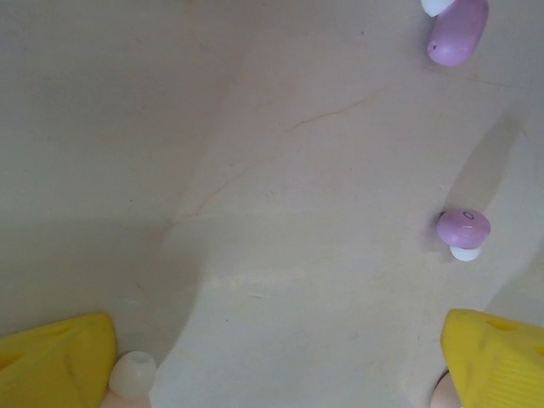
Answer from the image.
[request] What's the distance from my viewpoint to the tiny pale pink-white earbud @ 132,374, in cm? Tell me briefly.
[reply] The tiny pale pink-white earbud @ 132,374 sits 9.0cm from the camera.
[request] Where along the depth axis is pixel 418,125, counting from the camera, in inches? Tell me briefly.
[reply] In this image, the depth of pixel 418,125 is roughly 4.7in.
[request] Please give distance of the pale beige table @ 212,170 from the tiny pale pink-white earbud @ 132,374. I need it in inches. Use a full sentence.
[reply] As the crow flies, the pale beige table @ 212,170 to the tiny pale pink-white earbud @ 132,374 is 2.3in.
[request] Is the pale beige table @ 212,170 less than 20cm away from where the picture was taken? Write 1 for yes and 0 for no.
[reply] 1
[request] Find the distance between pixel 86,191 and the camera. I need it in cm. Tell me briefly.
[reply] From the lens, pixel 86,191 is about 8.2cm away.
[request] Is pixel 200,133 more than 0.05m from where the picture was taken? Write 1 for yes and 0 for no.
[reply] 1
